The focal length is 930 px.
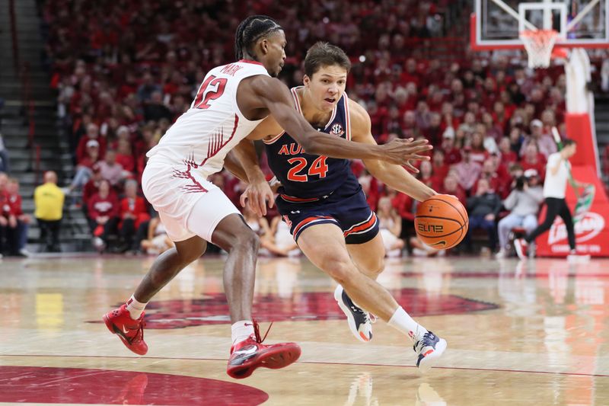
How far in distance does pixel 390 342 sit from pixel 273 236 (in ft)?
32.8

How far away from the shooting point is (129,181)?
53.3ft

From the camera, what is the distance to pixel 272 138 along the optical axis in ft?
18.0

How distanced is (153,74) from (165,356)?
1660 centimetres

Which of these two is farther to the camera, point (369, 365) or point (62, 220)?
point (62, 220)

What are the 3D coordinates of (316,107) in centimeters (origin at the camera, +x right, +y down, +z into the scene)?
(7, -56, 543)

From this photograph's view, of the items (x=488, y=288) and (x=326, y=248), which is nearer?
(x=326, y=248)

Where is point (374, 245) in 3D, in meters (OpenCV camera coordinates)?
(0.43, 0.27, 5.79)

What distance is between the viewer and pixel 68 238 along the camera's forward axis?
1725 centimetres

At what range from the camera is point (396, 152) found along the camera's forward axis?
445cm

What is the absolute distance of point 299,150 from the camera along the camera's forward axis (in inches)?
217

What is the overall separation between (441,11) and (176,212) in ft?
59.7

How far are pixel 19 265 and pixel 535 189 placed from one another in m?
8.25

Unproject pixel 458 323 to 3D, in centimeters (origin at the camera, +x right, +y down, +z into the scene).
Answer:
(112, 87, 675)

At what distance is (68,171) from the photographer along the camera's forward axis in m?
19.0

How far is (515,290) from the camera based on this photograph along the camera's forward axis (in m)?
9.30

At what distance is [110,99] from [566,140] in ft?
31.7

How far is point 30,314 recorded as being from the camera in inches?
287

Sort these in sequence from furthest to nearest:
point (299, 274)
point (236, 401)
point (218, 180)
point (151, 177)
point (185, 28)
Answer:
point (185, 28), point (218, 180), point (299, 274), point (151, 177), point (236, 401)

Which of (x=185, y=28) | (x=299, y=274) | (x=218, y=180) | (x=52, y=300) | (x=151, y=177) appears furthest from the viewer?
(x=185, y=28)

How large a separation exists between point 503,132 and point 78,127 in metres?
8.38

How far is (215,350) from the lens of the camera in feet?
17.9

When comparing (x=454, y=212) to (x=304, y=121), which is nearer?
(x=304, y=121)
